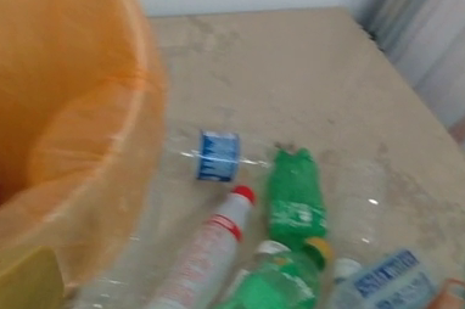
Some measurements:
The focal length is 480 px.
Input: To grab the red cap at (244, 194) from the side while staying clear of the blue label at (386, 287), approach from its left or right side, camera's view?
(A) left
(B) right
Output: A
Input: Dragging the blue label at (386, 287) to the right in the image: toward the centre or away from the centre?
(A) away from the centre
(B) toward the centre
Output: A
